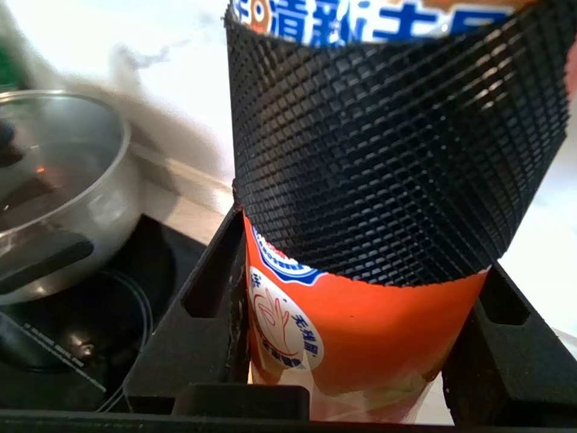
Could you check if the orange bottle seen at (363, 337) is closer to the camera than 10cm? Format: JSON
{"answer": true}
What depth would a depth sensor at the camera report for pixel (205, 174)? Use centimeters. No need to be exact. Format: JSON
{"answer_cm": 52}
Find the distance between pixel (62, 326) and the camera. Use centimeters. No need to be exact. Format: JSON
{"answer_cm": 41}
What is the depth value of pixel (91, 213)? Use centimeters. No need to be exact. Format: JSON
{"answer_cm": 39}
Measure how far pixel (91, 213) and the orange bottle seen at (363, 337) are from each other. Use centimeters. No need to be exact. Format: JSON
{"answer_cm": 38}
